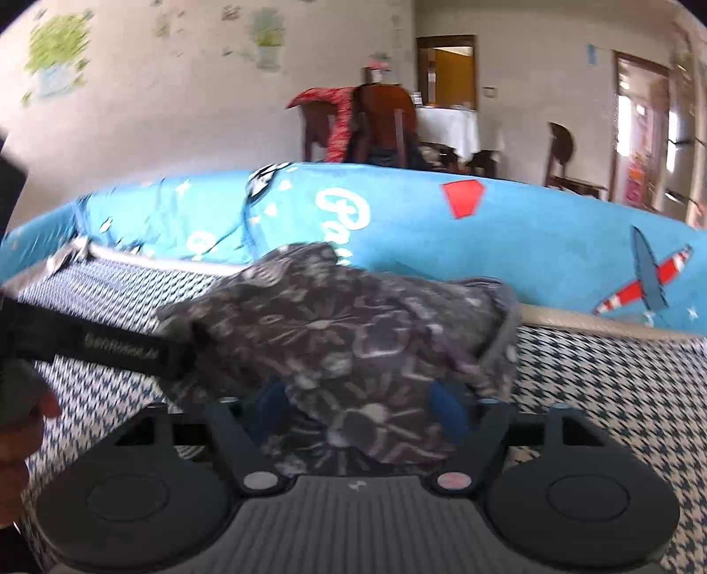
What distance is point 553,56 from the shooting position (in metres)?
2.403

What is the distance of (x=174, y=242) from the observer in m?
0.602

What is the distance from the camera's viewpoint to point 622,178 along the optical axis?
8.943 ft

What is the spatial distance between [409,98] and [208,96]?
3.315ft

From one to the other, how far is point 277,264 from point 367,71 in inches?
104.27

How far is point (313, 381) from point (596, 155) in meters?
4.074

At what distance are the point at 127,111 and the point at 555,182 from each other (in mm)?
2709

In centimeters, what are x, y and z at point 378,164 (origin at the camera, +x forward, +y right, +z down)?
(152.3, 10.9, -70.4)

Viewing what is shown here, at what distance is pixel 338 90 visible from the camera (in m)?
1.369

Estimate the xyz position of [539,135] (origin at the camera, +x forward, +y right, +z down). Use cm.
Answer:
(297.2, 208.9, -195.7)

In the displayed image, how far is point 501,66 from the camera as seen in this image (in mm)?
2844

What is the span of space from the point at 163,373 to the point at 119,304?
462 mm

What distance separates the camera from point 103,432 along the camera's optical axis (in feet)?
0.828

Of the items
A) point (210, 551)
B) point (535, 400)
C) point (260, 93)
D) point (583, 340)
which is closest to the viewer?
point (210, 551)

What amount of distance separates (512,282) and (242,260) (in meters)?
0.435

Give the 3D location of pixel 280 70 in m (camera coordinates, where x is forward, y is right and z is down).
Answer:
(1.583, -0.462, -1.434)

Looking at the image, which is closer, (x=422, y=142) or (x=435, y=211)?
(x=435, y=211)

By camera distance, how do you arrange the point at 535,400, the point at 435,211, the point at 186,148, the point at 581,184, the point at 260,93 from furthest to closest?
the point at 581,184 → the point at 260,93 → the point at 186,148 → the point at 435,211 → the point at 535,400

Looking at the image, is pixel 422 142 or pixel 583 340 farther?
pixel 422 142

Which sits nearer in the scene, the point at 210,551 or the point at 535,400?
the point at 210,551

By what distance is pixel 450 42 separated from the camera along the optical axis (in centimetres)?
301.8

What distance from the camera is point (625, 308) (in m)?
0.355

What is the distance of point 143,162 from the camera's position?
1185mm
